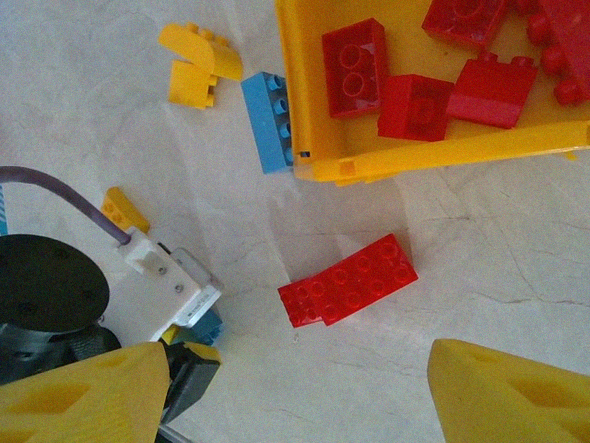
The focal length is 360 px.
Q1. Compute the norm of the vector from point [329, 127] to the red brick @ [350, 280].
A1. ~3.7 in

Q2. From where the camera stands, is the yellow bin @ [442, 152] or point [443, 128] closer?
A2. the yellow bin @ [442, 152]

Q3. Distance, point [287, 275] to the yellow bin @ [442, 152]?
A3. ~6.7 in

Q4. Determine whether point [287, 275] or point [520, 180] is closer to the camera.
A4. point [520, 180]

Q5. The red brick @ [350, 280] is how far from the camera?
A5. ~8.7 in

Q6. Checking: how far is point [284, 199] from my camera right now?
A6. ~10.8 in

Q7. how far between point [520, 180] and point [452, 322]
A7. ~3.7 in

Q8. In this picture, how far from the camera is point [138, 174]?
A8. ~14.2 in

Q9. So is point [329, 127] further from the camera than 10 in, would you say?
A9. nope

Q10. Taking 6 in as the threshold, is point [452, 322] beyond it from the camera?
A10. yep

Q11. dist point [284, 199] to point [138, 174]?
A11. ~6.9 in

